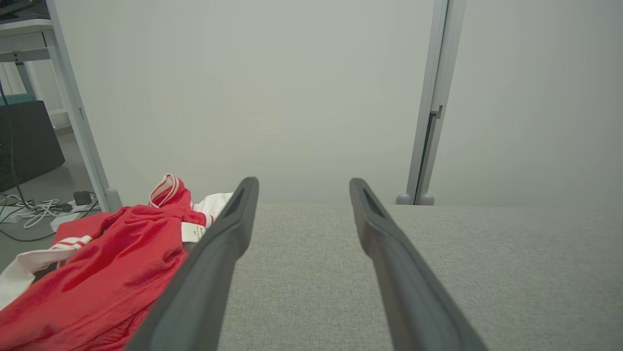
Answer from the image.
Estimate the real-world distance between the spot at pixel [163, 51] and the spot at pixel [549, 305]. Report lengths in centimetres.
85.0

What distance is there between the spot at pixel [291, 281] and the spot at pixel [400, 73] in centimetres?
54.4

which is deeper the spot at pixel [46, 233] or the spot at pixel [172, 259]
spot at pixel [46, 233]

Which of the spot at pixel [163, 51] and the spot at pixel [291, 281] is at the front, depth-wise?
spot at pixel [291, 281]

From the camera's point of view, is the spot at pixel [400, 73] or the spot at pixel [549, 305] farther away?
spot at pixel [400, 73]

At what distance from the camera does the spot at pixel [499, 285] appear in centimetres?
25.4

